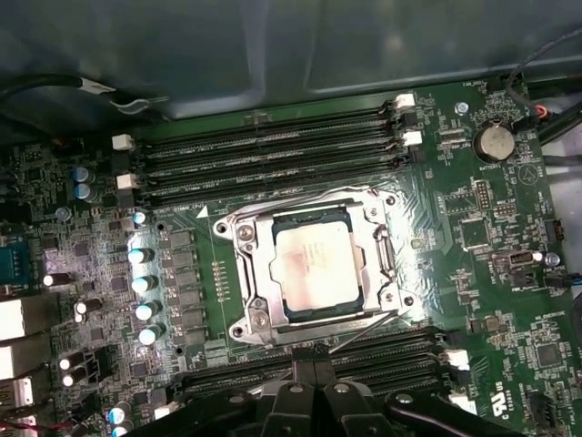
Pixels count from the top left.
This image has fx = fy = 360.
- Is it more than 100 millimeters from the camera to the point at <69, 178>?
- yes
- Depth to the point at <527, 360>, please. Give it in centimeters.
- roughly 20.0 centimeters
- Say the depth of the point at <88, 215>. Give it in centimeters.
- roughly 19.2 centimeters
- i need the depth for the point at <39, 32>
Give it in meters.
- roughly 0.118 meters
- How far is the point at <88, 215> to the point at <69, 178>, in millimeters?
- roughly 23 millimeters
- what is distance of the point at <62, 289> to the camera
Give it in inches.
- roughly 7.4 inches
